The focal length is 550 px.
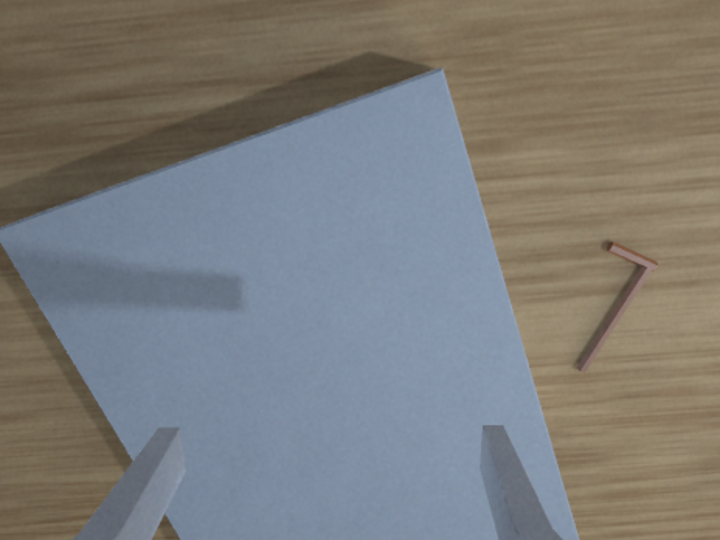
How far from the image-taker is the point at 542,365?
0.238 m

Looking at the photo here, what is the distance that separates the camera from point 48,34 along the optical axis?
207 millimetres

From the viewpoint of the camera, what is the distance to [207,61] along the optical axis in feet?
0.675

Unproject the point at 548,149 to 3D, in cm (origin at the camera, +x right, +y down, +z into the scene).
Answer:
(7.2, -4.6, 20.7)

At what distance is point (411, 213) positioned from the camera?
18.7 centimetres

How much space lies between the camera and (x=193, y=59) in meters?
0.206

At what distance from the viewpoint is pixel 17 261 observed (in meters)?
0.203

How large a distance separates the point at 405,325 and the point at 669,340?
4.71 inches

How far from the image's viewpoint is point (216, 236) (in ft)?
0.640

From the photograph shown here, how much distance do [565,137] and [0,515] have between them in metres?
0.319

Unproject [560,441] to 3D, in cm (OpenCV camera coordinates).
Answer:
(9.3, 7.9, 25.0)

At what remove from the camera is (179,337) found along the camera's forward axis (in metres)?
0.209
